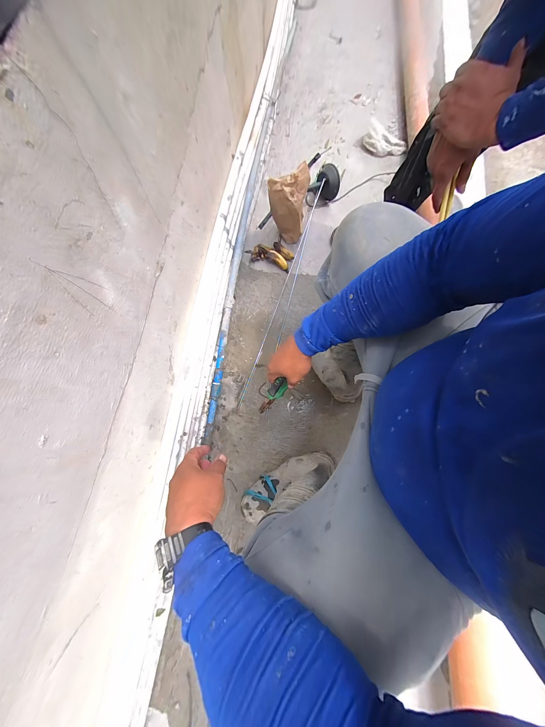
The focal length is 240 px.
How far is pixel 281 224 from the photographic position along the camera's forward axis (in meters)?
0.864

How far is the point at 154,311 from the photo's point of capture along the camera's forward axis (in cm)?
43.9

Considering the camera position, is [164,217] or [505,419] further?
[164,217]

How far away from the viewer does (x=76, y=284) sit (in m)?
0.265

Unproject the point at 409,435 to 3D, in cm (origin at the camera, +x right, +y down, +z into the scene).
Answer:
(15.7, 8.2, 27.4)

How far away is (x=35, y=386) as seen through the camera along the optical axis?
23.6 cm

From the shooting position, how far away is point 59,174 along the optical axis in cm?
22.7

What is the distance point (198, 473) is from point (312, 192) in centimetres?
107.1

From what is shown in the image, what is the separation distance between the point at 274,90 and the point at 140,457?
4.185ft

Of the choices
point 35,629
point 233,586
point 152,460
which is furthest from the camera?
point 152,460

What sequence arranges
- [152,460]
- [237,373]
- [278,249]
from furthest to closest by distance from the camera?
1. [278,249]
2. [237,373]
3. [152,460]

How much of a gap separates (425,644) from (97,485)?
1.510ft

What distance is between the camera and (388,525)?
31.4cm

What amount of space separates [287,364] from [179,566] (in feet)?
1.038

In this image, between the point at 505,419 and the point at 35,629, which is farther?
the point at 35,629

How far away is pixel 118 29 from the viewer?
260mm

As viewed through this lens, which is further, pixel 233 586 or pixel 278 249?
pixel 278 249

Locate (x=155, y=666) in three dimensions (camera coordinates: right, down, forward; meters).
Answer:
(-0.283, 0.731, 0.578)

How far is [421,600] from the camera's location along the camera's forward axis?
286mm

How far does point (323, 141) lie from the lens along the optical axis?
3.437 ft

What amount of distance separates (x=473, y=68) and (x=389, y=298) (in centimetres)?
43.9

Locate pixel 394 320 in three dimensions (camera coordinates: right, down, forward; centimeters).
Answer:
(17.6, -6.2, 34.4)

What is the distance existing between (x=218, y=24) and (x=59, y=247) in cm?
63.7
